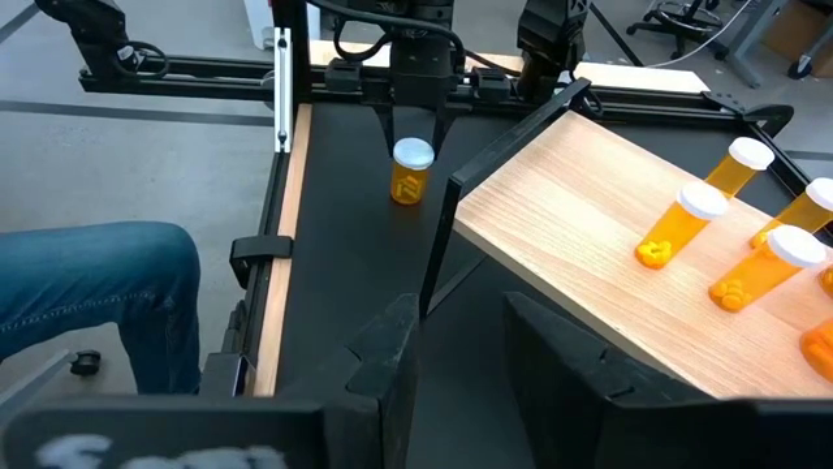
Does the white cap at pixel <797, 246> have to be pushed rightward to align with the gripper, assuming the gripper remains in place?
No
In what sideways direction, relative to this photo, does the orange medicine bottle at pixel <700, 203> have to be moved to line up with the gripper?
Left
Would moving the gripper ahead by 6 centimeters carry its fingertips past the white cap at pixel <797, 246>?
No
